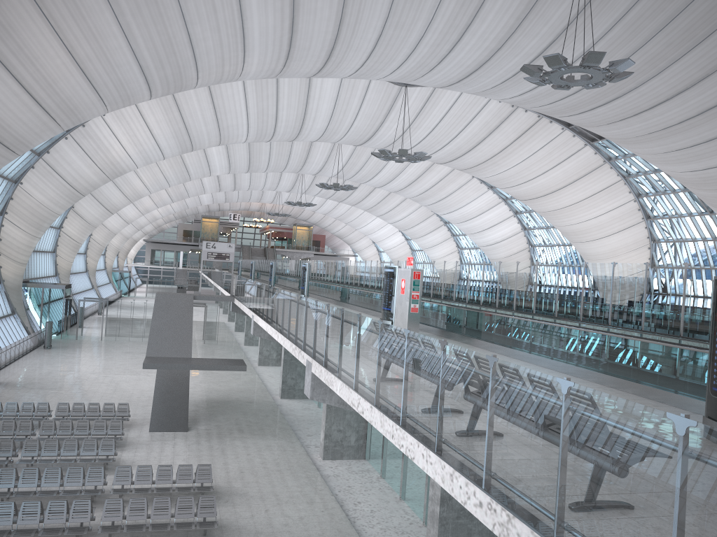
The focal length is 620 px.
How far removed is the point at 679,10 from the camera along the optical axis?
26.2 m

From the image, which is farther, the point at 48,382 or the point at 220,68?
the point at 48,382

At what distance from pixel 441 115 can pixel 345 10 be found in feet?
67.4

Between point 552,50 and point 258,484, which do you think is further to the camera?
point 552,50

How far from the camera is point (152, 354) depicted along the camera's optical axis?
23.4m

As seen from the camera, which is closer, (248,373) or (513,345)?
(513,345)

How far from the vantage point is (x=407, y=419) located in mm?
6565

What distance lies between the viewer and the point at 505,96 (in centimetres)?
3457

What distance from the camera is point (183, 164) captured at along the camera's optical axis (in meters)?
59.3

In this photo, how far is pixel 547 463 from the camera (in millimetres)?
4064

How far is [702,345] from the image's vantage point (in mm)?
10286

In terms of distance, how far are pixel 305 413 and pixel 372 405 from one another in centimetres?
2159

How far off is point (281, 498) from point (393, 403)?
1213 cm

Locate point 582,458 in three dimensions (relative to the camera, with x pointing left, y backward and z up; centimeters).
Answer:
(-134, -372, -114)

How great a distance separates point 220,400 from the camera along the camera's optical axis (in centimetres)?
2972

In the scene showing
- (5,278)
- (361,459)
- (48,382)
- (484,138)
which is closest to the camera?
(361,459)

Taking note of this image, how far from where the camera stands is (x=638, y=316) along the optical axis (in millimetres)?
12139

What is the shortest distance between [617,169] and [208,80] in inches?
1280

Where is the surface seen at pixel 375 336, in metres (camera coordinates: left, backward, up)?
(-0.22, -7.81, -0.86)

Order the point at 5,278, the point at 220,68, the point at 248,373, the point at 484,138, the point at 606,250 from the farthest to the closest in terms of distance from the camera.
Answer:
the point at 606,250
the point at 484,138
the point at 5,278
the point at 248,373
the point at 220,68

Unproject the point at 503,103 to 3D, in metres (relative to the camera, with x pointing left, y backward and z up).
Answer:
(-10.11, -43.40, 11.53)

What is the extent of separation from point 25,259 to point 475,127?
33093mm

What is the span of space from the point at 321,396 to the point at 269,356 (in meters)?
30.4
